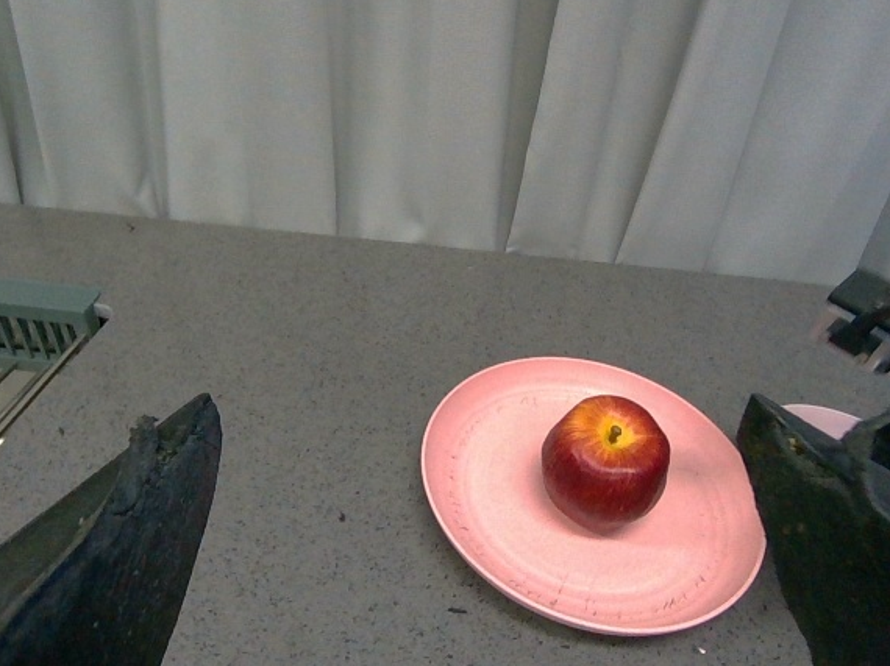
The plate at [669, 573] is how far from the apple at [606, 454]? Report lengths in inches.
Around 3.5 inches, point to point.
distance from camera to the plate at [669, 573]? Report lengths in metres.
Estimated at 0.386 metres.
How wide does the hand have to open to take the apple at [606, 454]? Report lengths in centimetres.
Approximately 8.2 centimetres.
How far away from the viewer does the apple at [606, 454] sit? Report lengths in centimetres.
Roughly 37.6 centimetres from the viewpoint.
